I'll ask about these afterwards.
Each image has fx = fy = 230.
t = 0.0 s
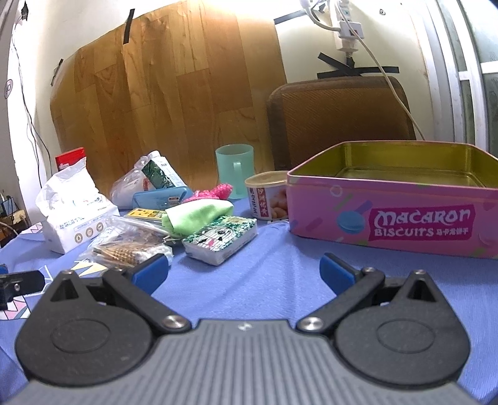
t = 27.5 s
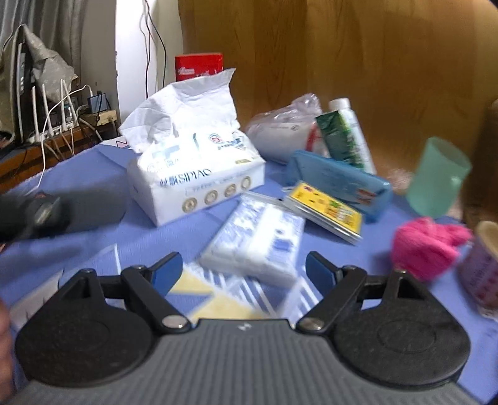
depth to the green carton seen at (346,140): 28 centimetres
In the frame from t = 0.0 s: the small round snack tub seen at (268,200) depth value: 32 centimetres
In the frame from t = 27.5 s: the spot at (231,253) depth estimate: 18 centimetres
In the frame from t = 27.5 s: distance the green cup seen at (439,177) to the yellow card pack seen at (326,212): 18 centimetres
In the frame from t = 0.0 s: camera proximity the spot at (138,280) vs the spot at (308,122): The spot at (138,280)
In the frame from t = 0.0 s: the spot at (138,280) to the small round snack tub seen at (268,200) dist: 25 centimetres
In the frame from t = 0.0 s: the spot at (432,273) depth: 14 centimetres
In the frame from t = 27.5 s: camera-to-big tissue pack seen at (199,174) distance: 23 centimetres
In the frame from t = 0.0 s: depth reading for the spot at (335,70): 46 centimetres
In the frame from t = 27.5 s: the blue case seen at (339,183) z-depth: 27 centimetres
